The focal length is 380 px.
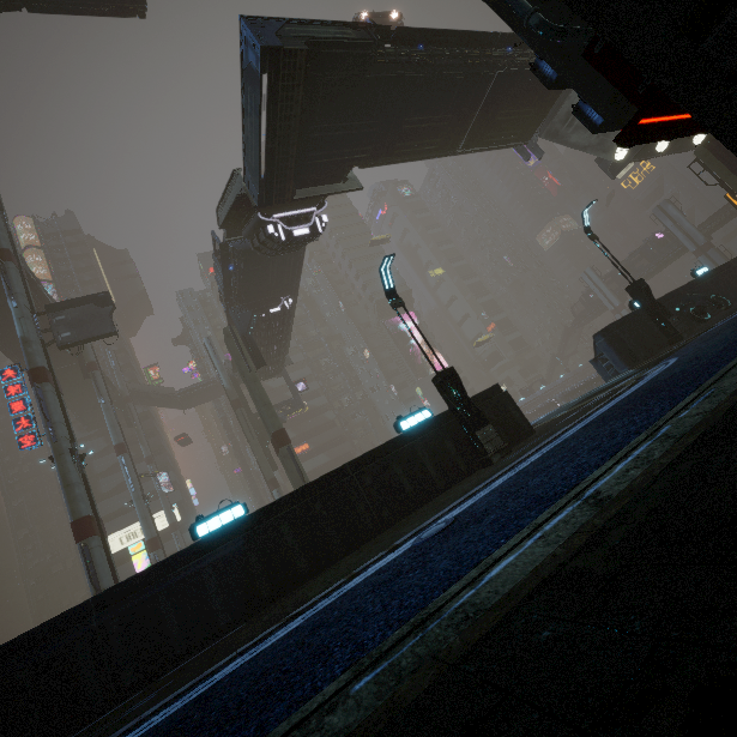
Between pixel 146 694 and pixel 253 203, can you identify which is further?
pixel 253 203

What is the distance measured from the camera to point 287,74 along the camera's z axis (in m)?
12.3

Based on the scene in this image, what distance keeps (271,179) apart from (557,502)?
15.9 meters

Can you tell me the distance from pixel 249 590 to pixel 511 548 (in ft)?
24.2

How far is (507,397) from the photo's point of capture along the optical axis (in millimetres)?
12631

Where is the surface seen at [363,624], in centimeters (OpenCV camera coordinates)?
(-4, 227, 341)

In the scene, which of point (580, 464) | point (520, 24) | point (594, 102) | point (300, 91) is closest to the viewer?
point (580, 464)

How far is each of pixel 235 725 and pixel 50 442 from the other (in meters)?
23.5

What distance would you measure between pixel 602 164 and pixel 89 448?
225 feet

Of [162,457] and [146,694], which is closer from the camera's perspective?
[146,694]

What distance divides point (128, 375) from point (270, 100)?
6096 cm

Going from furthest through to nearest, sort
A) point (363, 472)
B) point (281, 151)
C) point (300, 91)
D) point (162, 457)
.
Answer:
1. point (162, 457)
2. point (281, 151)
3. point (300, 91)
4. point (363, 472)

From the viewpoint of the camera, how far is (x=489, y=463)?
10649 mm

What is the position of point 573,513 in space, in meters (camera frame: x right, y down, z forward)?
(1.64, 1.16, 3.06)

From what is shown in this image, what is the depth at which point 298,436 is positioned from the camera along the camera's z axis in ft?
205

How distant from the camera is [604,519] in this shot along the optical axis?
2528 mm

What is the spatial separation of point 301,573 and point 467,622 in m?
7.54

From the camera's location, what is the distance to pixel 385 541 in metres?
8.04

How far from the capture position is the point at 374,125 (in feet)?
54.0

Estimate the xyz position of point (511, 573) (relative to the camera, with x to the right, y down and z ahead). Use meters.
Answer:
(0.99, 1.42, 2.66)

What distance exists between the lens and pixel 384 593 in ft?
13.2

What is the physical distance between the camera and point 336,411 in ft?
219

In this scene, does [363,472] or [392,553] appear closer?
[392,553]
